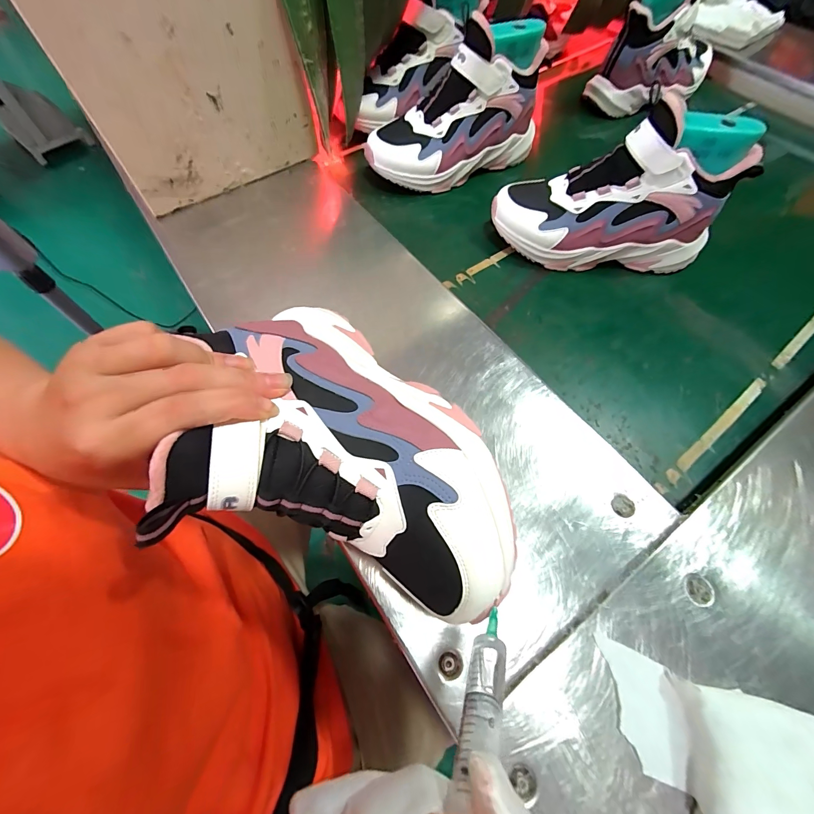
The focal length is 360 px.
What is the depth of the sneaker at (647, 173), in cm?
41.7
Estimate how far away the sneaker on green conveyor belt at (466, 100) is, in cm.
49.1
